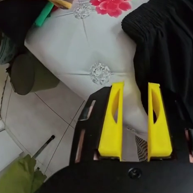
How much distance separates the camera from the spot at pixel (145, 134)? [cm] 21.2 centimeters.
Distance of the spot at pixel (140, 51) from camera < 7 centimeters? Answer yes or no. no
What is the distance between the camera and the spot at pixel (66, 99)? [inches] Around 52.1 inches.
